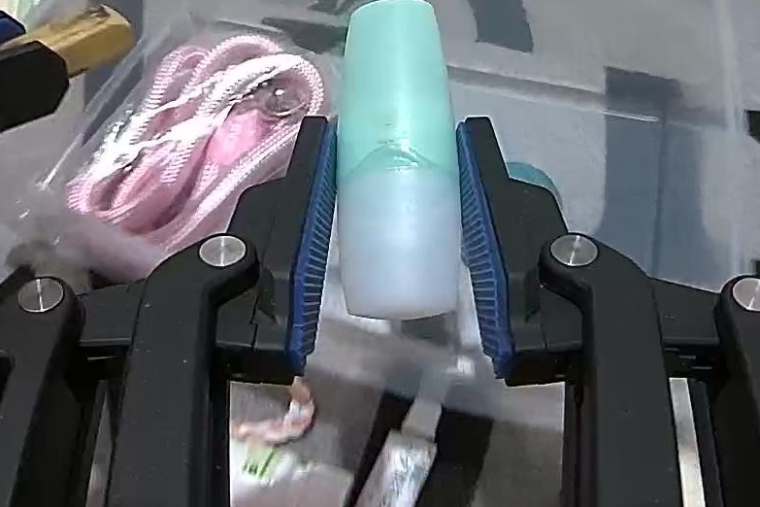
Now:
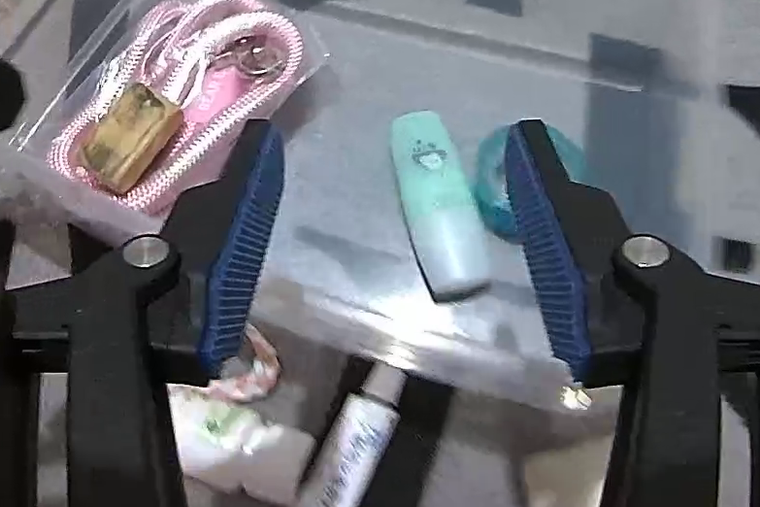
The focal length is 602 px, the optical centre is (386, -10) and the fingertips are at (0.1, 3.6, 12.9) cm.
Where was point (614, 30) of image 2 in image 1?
[629, 63]
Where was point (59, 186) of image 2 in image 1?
[81, 229]
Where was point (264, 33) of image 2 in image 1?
[286, 75]
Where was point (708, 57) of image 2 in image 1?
[724, 85]
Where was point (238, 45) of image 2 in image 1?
[260, 87]
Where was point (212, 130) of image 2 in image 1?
[236, 171]
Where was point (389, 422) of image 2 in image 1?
[428, 456]
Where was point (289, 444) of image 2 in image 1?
[329, 481]
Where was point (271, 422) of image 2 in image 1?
[310, 462]
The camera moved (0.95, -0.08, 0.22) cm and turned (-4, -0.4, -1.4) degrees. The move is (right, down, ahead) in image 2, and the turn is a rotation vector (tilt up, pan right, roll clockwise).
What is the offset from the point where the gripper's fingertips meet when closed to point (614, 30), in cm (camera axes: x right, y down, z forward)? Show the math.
Match in image 1: (629, 63)
Lens distortion: too large to triangulate
Depth by eye ≈ 24.2 cm
Right of the camera ≈ 9.7 cm
Down from the camera ≈ 1.7 cm
Offset = (right, down, depth) − fingertips = (9.7, 1.7, 24.2) − (0.1, 3.6, 12.9) = (9.6, -1.9, 11.3) cm
Between the fingers? no
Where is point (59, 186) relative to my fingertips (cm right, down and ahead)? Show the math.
Match in image 1: (81, 229)
Lens distortion: too large to triangulate
Depth by eye ≈ 14.3 cm
Right of the camera ≈ -9.1 cm
Down from the camera ≈ 5.5 cm
Offset = (right, down, depth) − fingertips = (-9.1, 5.5, 14.3) − (0.1, 3.6, 12.9) = (-9.2, 1.9, 1.4) cm
Between the fingers? no
